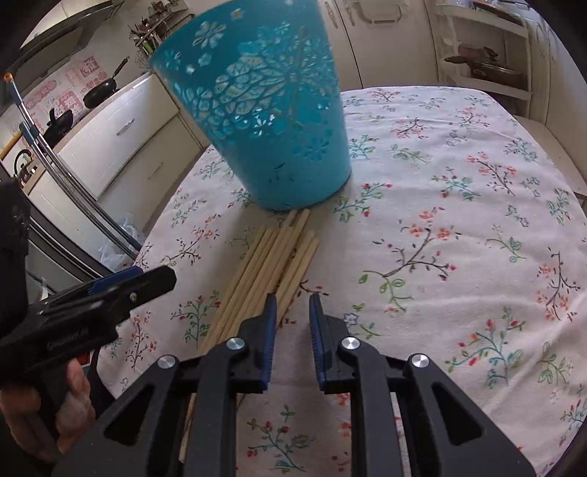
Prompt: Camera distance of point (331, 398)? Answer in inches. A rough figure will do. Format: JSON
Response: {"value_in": 4}

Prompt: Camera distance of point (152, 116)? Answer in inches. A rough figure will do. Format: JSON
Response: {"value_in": 37}

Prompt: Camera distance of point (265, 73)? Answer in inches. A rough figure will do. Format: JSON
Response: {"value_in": 4}

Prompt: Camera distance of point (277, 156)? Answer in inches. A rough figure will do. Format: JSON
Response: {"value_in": 6}

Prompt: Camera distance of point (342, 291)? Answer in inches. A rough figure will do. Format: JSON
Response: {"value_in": 5}

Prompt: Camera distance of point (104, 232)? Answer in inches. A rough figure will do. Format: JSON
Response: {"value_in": 18}

